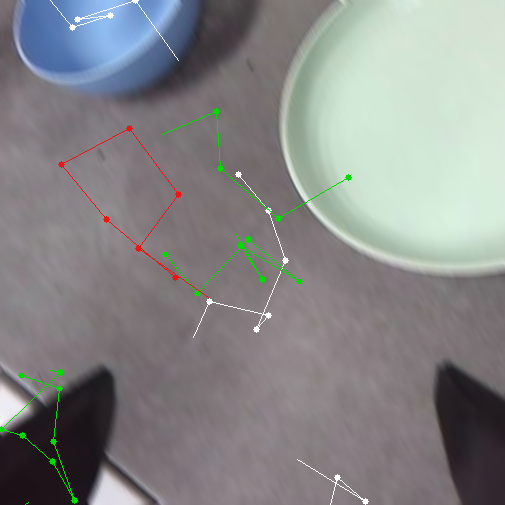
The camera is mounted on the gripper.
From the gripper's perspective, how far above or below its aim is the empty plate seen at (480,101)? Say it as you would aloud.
Twenty-one millimetres up.
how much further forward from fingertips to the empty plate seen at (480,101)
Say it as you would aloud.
Two hundred forty-four millimetres.
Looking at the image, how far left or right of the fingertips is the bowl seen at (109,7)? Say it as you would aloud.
One hundred twenty-seven millimetres to the left.
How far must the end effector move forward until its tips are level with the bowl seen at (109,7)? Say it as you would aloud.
Three hundred ninety-seven millimetres.
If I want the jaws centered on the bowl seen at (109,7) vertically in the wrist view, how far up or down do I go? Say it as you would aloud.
Seventy millimetres up.
